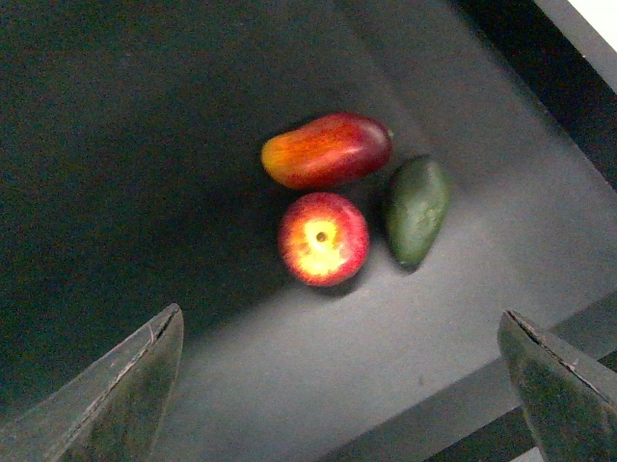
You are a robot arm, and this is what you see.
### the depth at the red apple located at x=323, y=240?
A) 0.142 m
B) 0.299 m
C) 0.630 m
B

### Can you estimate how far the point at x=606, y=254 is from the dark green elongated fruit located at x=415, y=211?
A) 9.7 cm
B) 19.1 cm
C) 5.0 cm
B

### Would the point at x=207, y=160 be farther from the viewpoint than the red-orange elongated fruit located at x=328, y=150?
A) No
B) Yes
B

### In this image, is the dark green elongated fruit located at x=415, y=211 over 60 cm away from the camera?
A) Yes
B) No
B

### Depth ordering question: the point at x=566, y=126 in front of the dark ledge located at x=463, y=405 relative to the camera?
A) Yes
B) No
B

